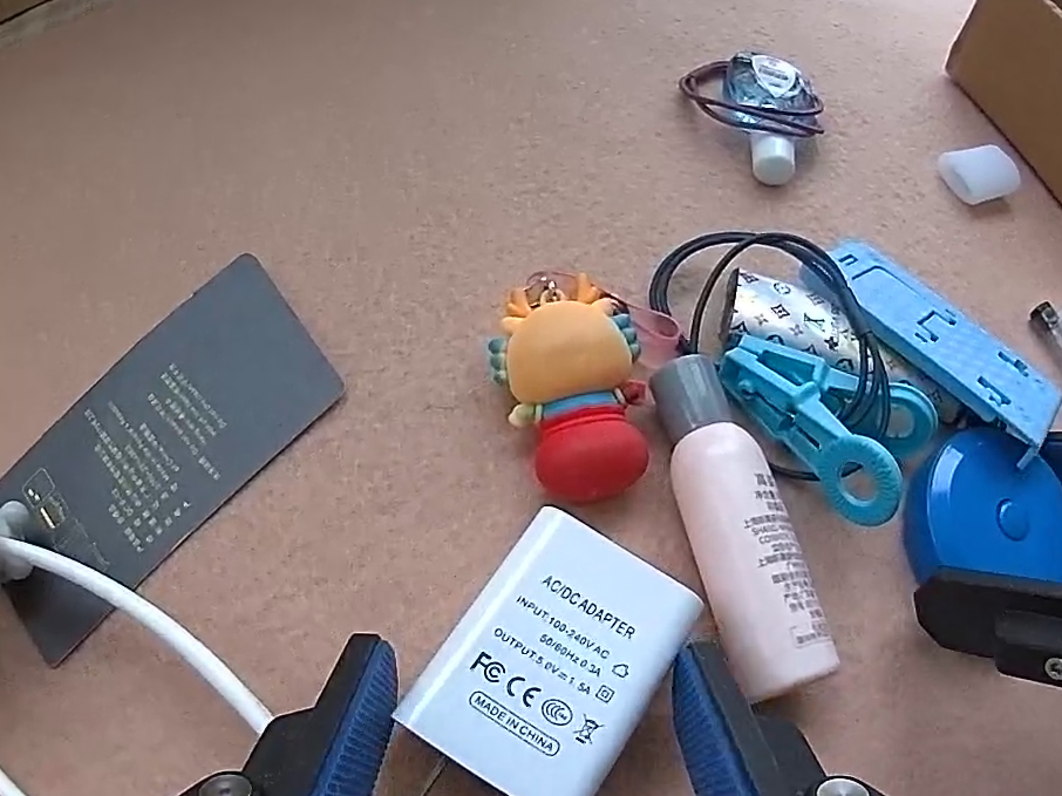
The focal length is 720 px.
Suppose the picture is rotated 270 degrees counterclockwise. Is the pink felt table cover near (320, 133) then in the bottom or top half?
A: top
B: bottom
A
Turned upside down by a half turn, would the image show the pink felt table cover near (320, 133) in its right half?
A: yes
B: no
A
